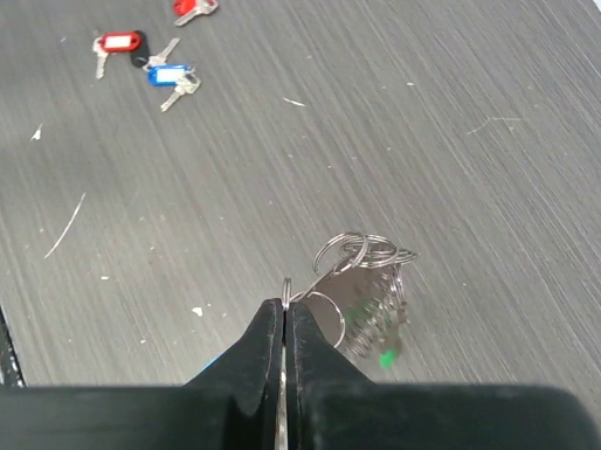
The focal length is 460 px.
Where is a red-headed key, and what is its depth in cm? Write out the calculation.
Position in the image: (119, 41)
Endpoints: (101, 42), (140, 42)
Span in pixels = 140 − 101 = 39 px
Actual span ≈ 4.6 cm
Depth = focal length × actual span / span in pixels = 460 × 4.6 / 39 = 54.3 cm
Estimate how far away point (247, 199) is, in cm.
47.5
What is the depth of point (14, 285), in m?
0.48
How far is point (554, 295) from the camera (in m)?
0.43
